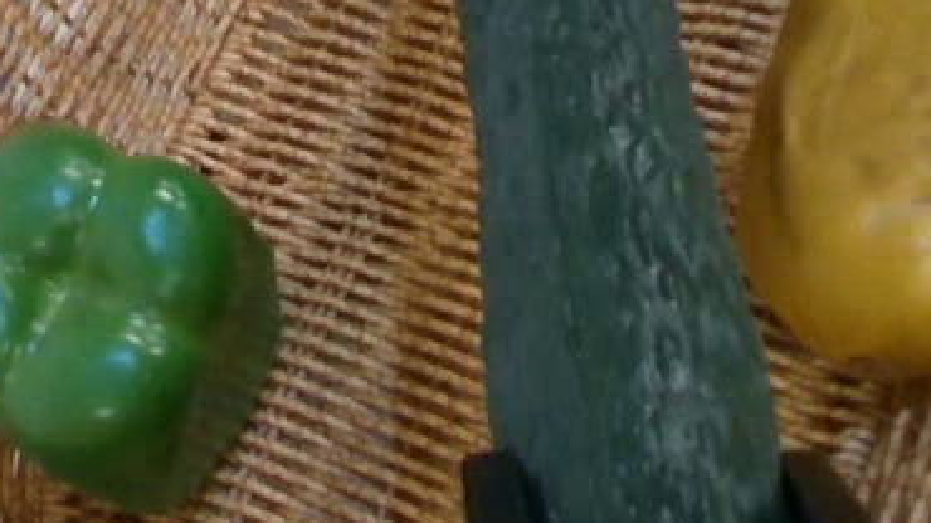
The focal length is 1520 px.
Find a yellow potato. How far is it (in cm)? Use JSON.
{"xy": [907, 144], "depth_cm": 26.8}
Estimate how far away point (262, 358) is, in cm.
32.5
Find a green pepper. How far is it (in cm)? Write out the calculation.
Pixel: (86, 315)
Endpoints: (10, 444), (176, 165)
Apparent size = √((176 − 10)² + (444 − 165)²) = 325 px
True size ≈ 5.8 cm
Distance from the camera = focal length × true size ÷ apparent size = 1520 × 5.8 ÷ 325 = 27.1 cm
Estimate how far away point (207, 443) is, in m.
0.307
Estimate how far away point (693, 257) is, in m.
0.173
